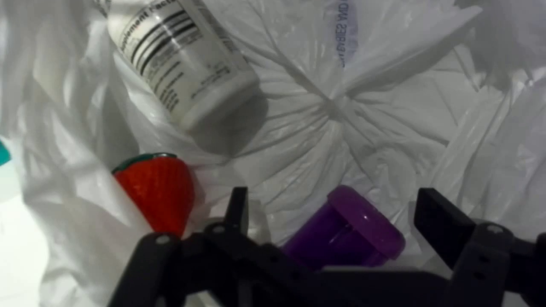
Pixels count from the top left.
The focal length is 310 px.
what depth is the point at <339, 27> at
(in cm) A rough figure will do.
Around 17 cm.
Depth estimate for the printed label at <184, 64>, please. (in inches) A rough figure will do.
Around 5 in.
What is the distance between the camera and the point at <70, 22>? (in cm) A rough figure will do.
Around 14 cm.
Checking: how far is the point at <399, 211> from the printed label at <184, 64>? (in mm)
Around 136 mm.
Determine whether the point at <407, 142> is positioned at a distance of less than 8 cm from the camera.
No.
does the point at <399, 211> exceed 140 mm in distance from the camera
Yes.
